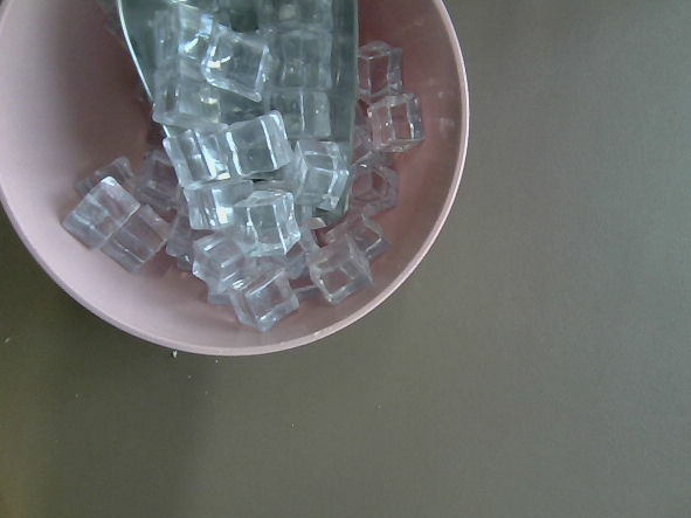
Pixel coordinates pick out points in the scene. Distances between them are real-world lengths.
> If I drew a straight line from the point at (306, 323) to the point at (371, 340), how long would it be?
I'd say 9.8 cm.
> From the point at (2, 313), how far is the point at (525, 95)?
I'd say 34.2 cm.
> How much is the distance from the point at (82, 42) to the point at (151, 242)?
Best guess: 9.9 cm.
